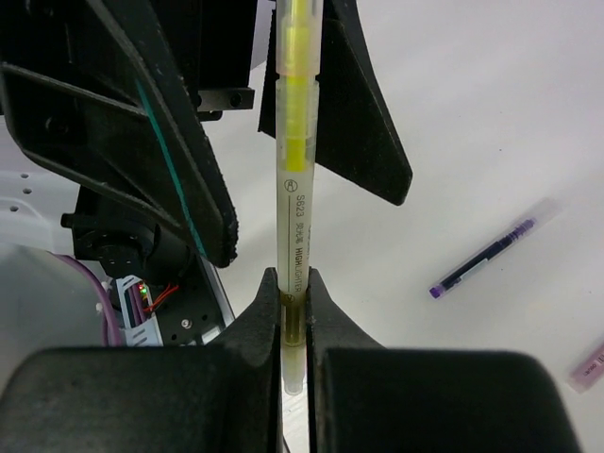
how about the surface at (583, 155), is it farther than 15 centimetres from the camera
yes
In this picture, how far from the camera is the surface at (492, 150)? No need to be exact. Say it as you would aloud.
thirty-eight centimetres
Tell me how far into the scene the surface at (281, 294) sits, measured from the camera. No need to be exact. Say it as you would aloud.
twelve centimetres
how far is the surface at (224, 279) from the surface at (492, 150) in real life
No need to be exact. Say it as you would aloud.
thirty-two centimetres
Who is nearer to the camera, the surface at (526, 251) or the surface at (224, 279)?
the surface at (526, 251)
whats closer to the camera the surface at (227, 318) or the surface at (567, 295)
the surface at (567, 295)
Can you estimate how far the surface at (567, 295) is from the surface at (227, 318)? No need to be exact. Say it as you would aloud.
thirty-one centimetres
